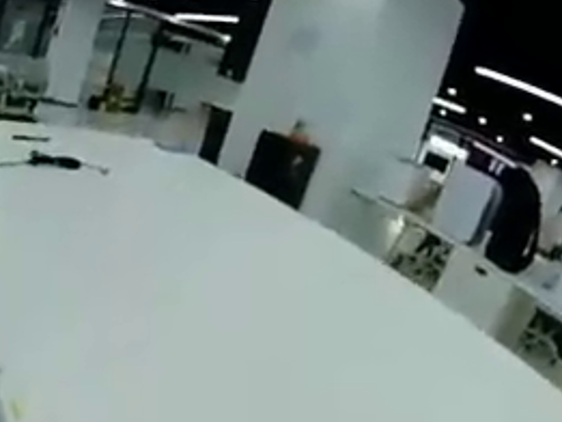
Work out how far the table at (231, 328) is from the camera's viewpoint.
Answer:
57.0 cm.
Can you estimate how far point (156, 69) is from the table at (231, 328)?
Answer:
532.7 cm.
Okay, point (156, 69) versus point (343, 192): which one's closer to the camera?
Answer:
Point (343, 192).
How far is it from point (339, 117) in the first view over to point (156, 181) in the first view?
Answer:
173.4 cm.
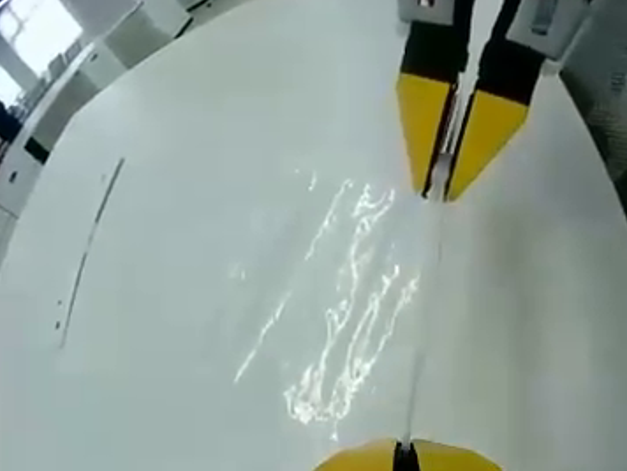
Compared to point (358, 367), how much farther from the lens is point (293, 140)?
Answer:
13.9 cm.
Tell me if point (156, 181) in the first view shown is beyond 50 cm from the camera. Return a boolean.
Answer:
True
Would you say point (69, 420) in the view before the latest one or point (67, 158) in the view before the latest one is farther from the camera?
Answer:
Point (67, 158) in the view before the latest one.
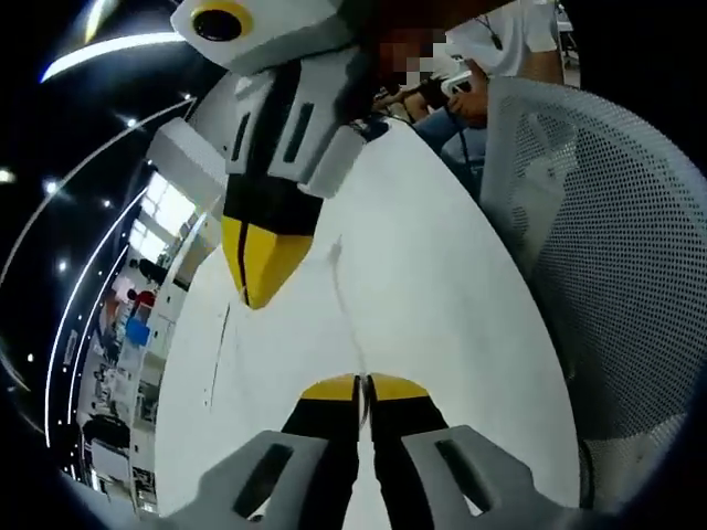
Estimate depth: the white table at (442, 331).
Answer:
22.1 cm.
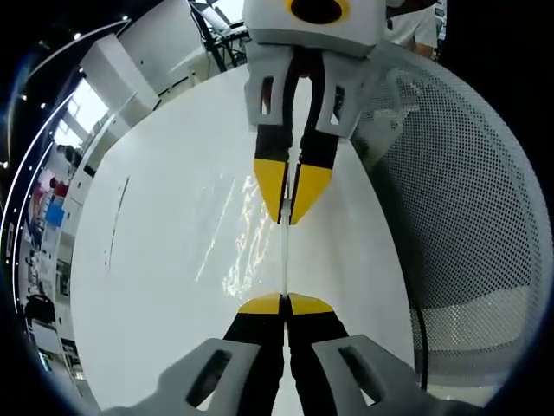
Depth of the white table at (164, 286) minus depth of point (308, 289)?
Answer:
4.3 cm.
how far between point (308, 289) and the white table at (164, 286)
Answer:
22.9 cm.
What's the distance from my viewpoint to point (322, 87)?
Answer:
10.4 cm.
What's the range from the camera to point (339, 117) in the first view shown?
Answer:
265.7 cm.
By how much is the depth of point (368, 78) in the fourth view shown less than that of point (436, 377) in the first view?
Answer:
57.1 cm.
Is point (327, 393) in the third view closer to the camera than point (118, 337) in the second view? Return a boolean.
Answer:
True
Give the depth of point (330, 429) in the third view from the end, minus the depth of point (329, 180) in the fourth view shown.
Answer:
7.1 cm.
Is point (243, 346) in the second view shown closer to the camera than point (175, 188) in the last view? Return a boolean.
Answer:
True
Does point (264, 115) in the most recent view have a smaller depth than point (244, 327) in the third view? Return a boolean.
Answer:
True
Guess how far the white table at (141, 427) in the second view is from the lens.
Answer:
27.4 cm.
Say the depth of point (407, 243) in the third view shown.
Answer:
31.5 cm.
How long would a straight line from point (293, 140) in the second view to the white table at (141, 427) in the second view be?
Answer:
29.7 cm.
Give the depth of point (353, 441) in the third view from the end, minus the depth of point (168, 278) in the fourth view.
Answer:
-4.7 cm.
